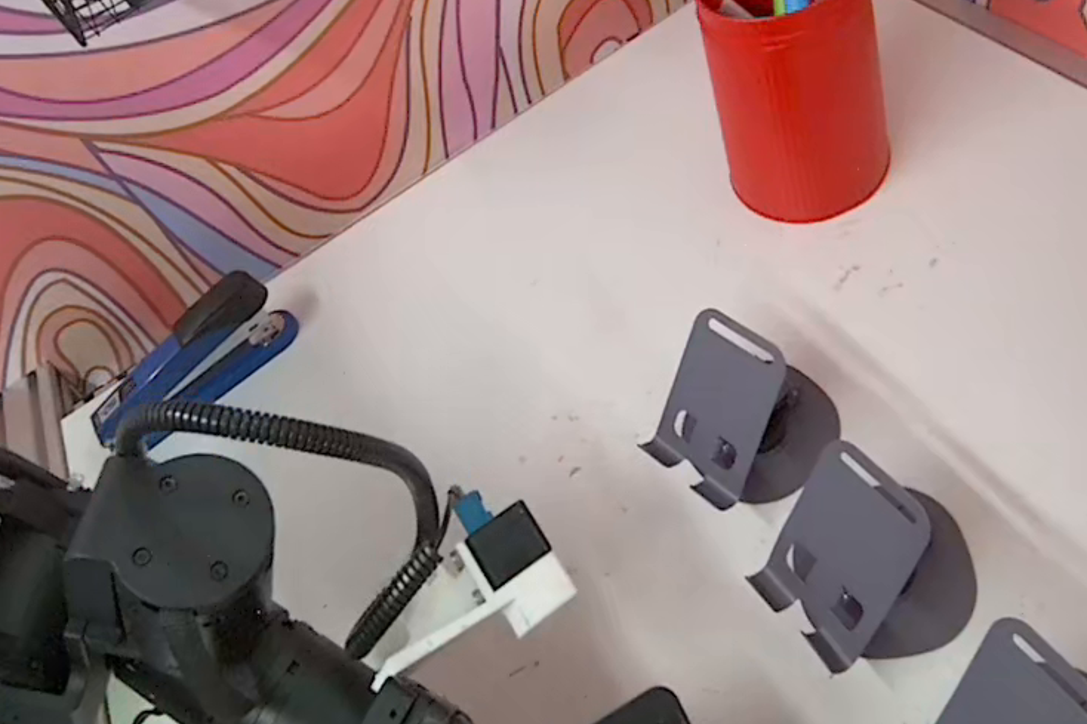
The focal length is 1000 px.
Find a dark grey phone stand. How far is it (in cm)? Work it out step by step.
Location: (753, 416)
Edges: (698, 471), (782, 355)
Span in pixels = √((782 - 698)² + (471 - 355)²) = 143 px
Actual span ≈ 7.9 cm
Depth = focal length × actual span / span in pixels = 1000 × 7.9 / 143 = 55.2 cm
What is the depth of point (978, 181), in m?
0.637
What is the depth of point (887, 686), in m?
0.461
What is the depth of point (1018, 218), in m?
0.610
